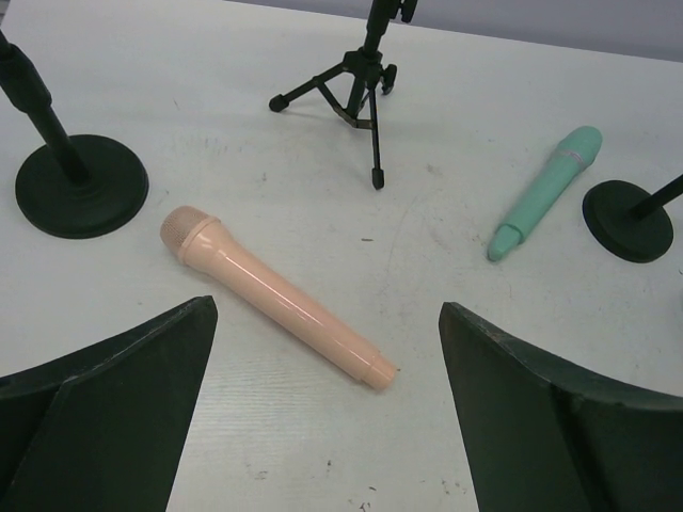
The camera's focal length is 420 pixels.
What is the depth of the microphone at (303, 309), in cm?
35.3
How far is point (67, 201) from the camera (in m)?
0.369
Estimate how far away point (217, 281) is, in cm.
37.9
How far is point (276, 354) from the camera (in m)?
0.361
